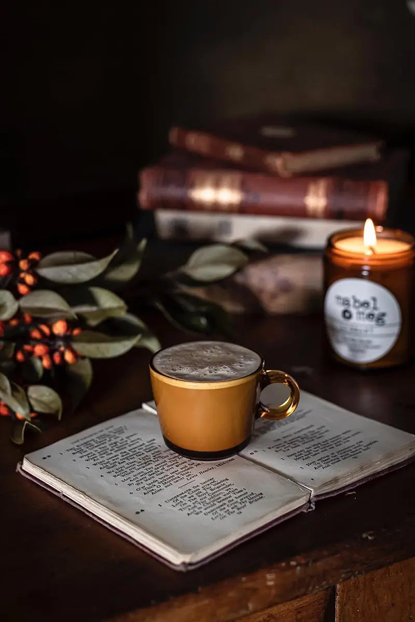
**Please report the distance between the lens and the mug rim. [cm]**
Approximately 82.2 cm

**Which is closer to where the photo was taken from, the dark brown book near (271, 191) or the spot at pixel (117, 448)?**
The spot at pixel (117, 448)

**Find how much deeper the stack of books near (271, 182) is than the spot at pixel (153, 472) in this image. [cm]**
Approximately 29.7 cm

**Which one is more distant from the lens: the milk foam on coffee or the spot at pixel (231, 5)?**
The spot at pixel (231, 5)

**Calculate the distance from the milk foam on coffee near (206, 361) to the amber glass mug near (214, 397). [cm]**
Approximately 4.0 cm

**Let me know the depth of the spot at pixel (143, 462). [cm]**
Approximately 85.3 cm

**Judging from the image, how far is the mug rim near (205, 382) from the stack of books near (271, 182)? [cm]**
Approximately 36.2 cm

